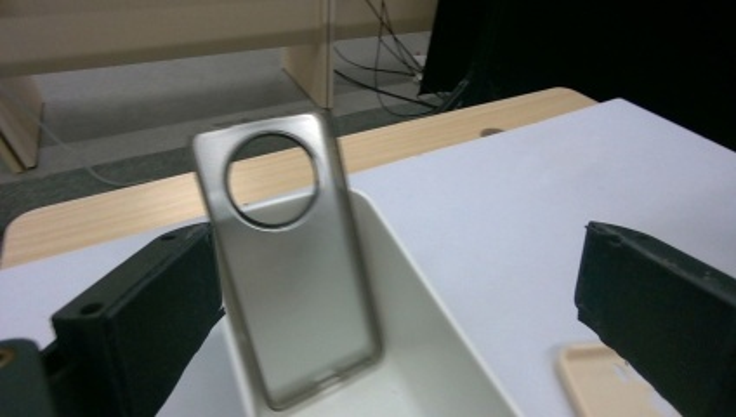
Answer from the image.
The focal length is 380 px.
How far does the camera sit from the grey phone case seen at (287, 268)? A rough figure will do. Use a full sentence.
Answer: Seen from the camera, the grey phone case seen at (287, 268) lies at a depth of 22 cm.
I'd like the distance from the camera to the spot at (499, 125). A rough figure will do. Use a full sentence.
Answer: The picture puts the spot at (499, 125) at a depth of 55 cm.
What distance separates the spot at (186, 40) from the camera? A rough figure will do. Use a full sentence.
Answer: Looking through the camera, the spot at (186, 40) is about 140 cm away.
